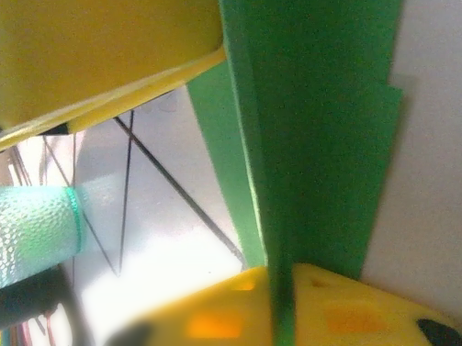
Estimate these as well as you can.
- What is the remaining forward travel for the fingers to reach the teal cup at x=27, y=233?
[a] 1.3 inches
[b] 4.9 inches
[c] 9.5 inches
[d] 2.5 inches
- b
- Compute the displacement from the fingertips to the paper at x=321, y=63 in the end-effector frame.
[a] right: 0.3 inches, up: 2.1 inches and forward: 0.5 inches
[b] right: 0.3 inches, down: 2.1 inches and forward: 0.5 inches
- a
